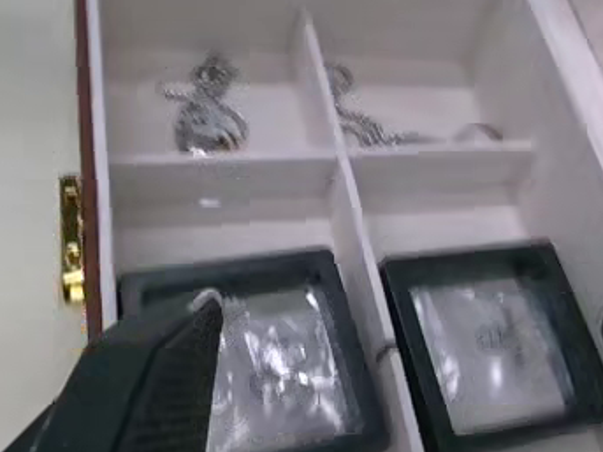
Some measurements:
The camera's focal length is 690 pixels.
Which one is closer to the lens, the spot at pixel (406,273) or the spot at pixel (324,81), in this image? spot at pixel (406,273)
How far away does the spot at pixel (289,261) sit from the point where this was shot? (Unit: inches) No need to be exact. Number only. 8
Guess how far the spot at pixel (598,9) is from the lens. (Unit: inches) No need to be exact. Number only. 10
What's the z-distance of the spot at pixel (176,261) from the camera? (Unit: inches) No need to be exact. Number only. 9
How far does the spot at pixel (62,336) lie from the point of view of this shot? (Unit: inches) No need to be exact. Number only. 8
